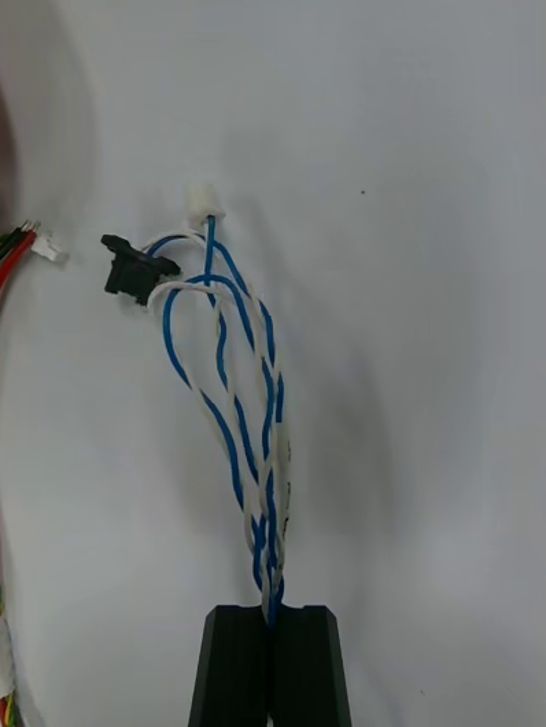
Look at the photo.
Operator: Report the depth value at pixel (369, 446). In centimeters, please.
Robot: That's 11.3 cm.
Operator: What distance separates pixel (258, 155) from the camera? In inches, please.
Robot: Close to 3.9 in.
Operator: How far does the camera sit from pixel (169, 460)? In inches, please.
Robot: 4.7 in or so.
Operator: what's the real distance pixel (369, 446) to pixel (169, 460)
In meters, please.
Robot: About 0.044 m.
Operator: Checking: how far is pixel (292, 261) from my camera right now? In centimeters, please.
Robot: Maybe 10.5 cm.
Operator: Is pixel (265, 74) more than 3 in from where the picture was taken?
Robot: Yes.
